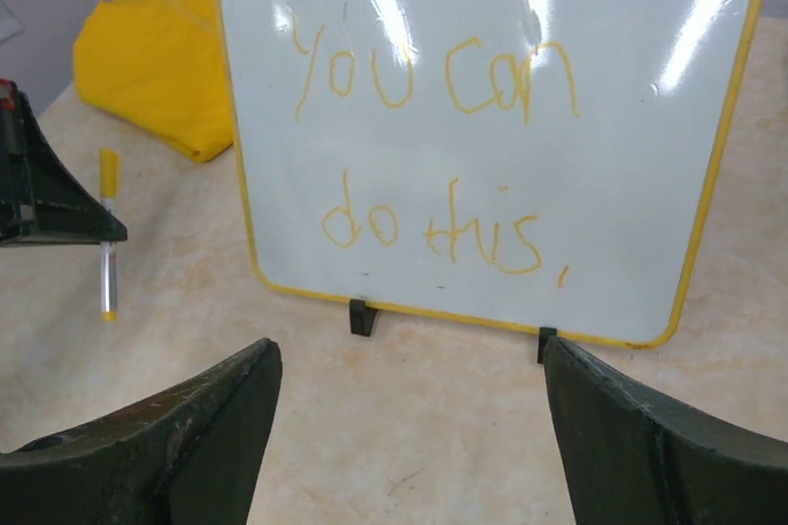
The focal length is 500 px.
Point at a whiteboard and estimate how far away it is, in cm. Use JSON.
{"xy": [481, 137], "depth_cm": 33.8}
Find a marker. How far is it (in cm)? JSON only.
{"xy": [109, 318], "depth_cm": 39.1}
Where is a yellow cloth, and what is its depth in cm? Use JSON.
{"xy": [151, 63], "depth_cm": 60.1}
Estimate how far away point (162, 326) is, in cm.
46.6
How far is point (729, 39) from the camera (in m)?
0.27
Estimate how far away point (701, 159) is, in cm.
30.2
